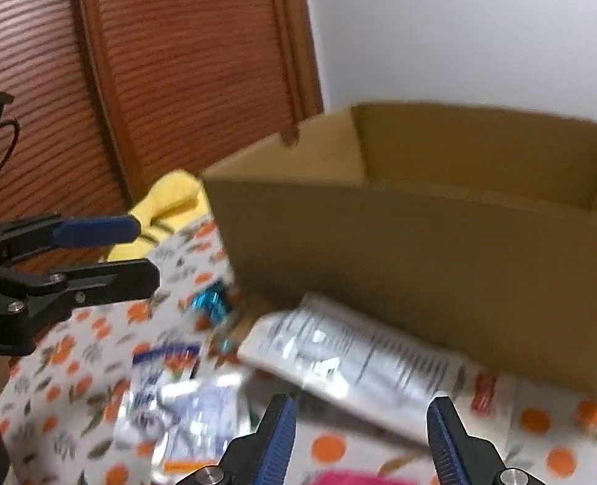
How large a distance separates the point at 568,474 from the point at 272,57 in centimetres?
132.7

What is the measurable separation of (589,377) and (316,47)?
7.932 ft

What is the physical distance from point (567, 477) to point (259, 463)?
0.579 ft

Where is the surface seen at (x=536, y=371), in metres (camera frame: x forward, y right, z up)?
(0.190, 0.144, -0.075)

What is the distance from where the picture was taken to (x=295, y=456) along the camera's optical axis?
0.643 ft

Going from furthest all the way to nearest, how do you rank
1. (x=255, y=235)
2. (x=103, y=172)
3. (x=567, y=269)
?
(x=103, y=172)
(x=255, y=235)
(x=567, y=269)

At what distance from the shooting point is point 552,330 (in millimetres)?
169

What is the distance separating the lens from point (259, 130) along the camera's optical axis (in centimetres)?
121.8

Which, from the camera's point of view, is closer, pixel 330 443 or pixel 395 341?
pixel 330 443

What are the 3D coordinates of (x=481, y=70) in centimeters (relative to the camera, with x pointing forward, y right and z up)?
(170.9, 91.1, 95.4)

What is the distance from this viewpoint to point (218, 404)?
0.23 metres

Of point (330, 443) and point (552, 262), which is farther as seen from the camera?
point (330, 443)

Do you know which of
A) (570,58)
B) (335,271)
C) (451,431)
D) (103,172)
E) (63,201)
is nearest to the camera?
(451,431)

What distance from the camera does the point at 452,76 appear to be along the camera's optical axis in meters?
1.82

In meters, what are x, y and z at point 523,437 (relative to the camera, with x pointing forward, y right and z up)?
(0.165, 0.124, -0.107)

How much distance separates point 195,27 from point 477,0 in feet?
4.75

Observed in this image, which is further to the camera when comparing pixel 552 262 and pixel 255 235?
pixel 255 235

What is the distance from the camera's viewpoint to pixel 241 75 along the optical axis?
1.11m

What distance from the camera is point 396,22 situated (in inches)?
72.24

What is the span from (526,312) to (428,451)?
0.10 m

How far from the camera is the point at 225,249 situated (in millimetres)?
317

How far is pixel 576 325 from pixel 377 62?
2.19 metres

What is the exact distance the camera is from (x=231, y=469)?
0.241 feet
